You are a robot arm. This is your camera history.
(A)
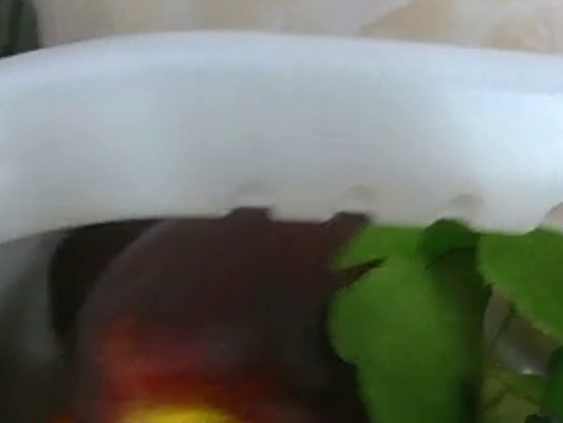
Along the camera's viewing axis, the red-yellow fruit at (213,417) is 0.15 m out.
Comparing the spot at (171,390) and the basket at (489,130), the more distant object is the spot at (171,390).
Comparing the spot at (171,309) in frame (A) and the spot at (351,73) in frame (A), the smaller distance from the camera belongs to the spot at (351,73) in frame (A).
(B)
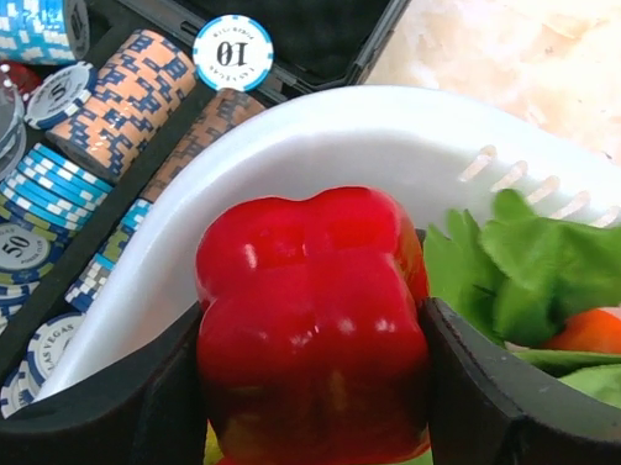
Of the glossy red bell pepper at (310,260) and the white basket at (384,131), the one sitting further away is the white basket.
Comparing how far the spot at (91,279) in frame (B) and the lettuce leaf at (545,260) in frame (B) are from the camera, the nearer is the lettuce leaf at (545,260) in frame (B).
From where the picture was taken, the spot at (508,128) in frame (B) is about 0.17 m away.
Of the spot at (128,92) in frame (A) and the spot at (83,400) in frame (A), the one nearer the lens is the spot at (128,92) in frame (A).
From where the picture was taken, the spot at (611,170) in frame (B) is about 0.18 m away.
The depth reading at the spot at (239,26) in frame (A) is 0.24 m.
